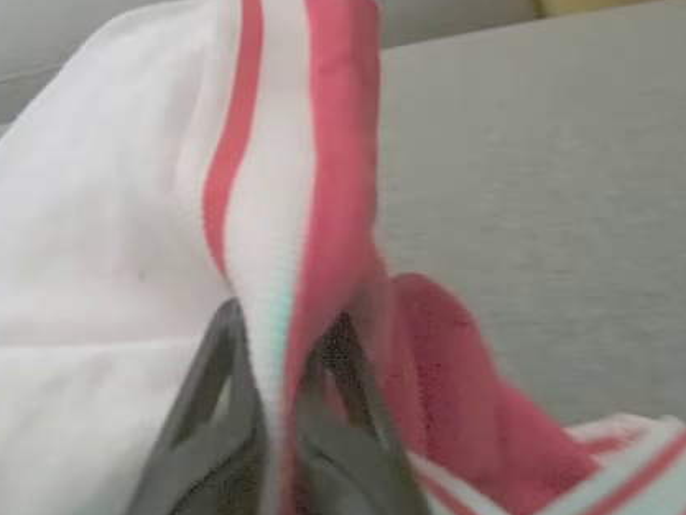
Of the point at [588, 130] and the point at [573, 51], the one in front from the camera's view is the point at [588, 130].
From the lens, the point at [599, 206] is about 26 centimetres away.
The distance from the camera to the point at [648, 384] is 21 centimetres.
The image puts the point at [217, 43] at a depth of 13 centimetres.
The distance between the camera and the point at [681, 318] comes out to 23 centimetres.
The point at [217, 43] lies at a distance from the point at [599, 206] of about 17 centimetres.
